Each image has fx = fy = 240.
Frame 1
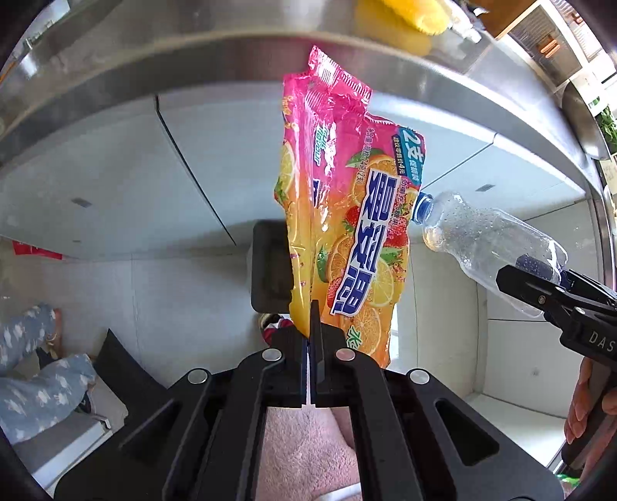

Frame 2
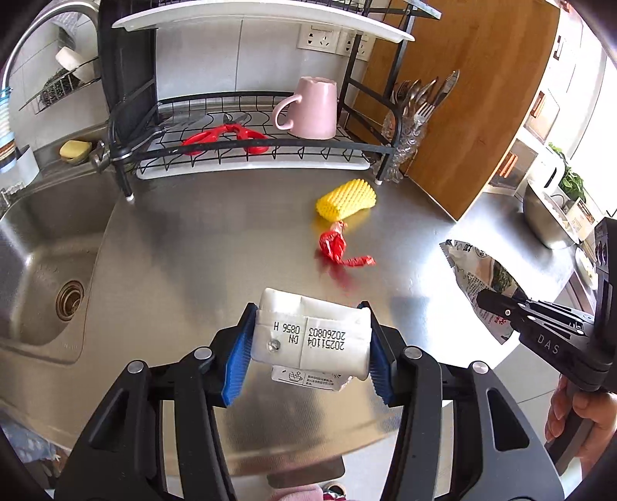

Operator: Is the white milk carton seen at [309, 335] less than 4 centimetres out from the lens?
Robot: no
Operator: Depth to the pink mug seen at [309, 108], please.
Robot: Roughly 33.1 centimetres from the viewpoint.
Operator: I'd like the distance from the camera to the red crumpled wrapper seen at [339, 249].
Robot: Depth: 26.3 centimetres.
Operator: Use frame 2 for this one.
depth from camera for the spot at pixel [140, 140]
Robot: I'd estimate 21.7 centimetres.
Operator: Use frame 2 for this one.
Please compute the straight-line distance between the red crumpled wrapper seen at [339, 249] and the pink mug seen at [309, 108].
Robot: I get 23.6 centimetres.
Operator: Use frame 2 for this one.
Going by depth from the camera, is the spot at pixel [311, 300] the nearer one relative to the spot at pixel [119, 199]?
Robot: yes
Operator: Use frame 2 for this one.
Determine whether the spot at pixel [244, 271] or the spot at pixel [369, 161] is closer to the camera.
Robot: The spot at pixel [244, 271] sits closer.
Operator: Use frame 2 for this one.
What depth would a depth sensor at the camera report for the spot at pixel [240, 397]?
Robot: 16.3 centimetres from the camera.
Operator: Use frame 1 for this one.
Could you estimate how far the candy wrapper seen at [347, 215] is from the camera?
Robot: Depth: 12.1 centimetres.
